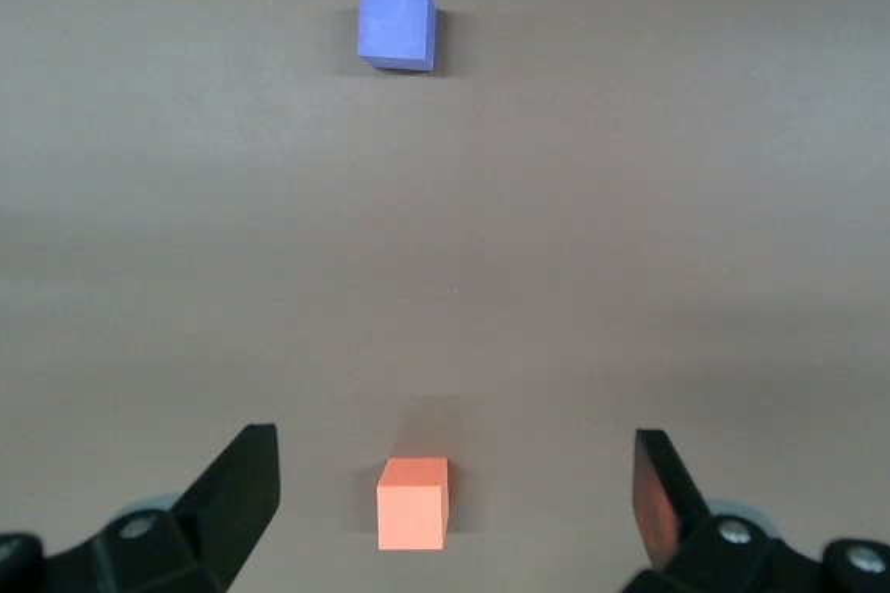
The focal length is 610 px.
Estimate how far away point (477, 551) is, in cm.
63.2
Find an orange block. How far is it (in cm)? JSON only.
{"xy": [412, 492], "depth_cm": 57.0}
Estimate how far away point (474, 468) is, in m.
0.62
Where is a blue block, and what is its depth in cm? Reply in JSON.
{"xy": [394, 14], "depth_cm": 52.7}
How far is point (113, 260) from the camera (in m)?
0.60
